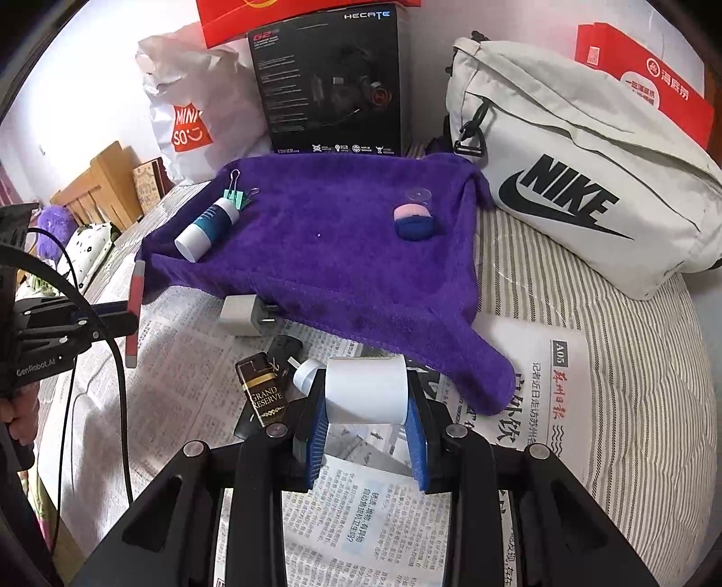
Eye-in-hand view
The span of the white cylinder seen at (364, 390) from edge to edge is 3 cm.
The white Nike bag seen at (580, 160) and the black headset box seen at (332, 72) are 30 cm apart.
The range from the camera to the white cylinder seen at (364, 390) is 10 cm.
The distance between the camera and the black headset box seen at (332, 72) comes out to 26 cm.
